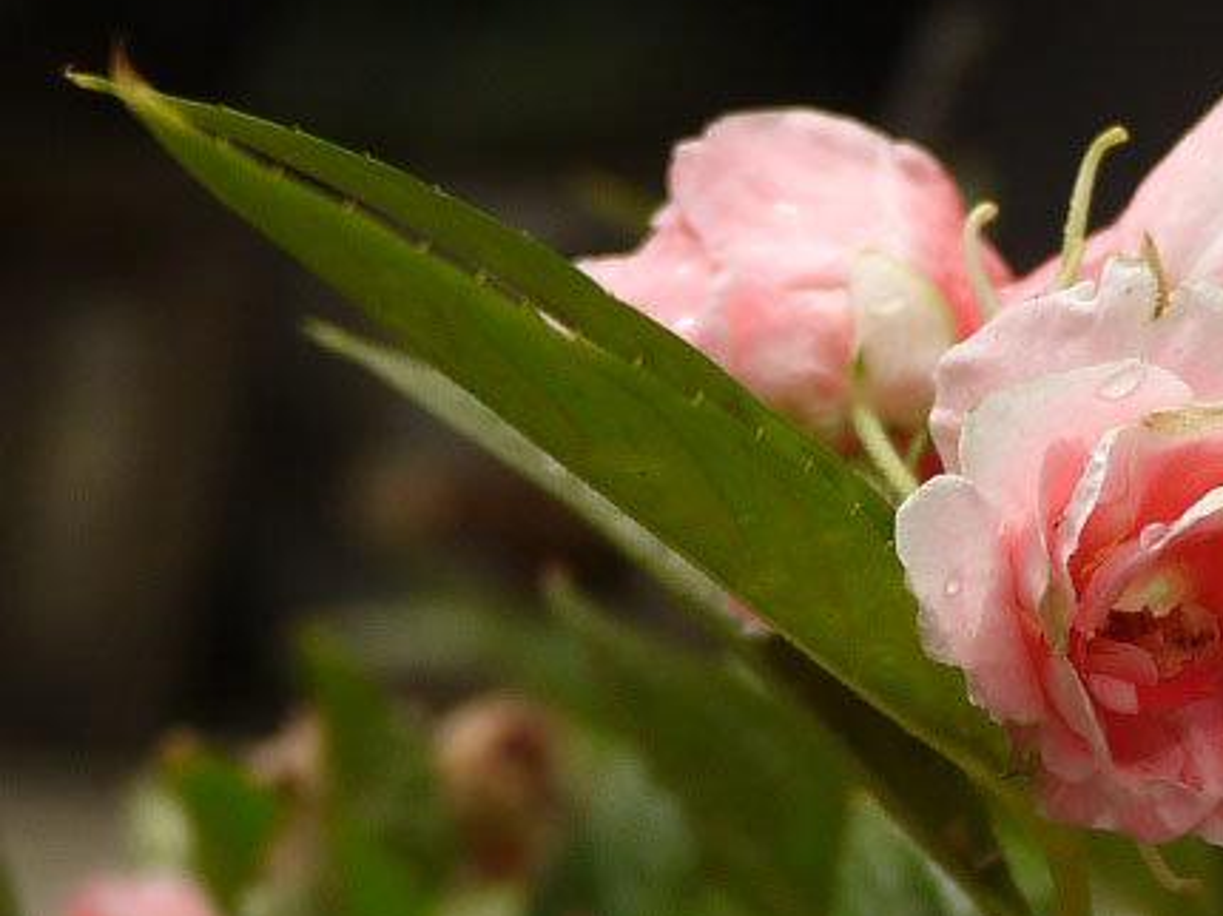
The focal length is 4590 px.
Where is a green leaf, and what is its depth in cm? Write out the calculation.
Position in the image: (593, 396)
Edges: (126, 72), (999, 746)
Apparent size = sqrt((999 - 126)^2 + (746 - 72)^2) = 1103 px
Real size ≈ 8.0 cm
Depth = focal length * real size / apparent size = 4590 * 8.0 / 1103 = 33.3 cm
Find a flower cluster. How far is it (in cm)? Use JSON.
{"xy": [1139, 701], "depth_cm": 32.9}
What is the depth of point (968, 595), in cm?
32.3
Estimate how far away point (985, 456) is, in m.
0.321
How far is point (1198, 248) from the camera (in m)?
0.347
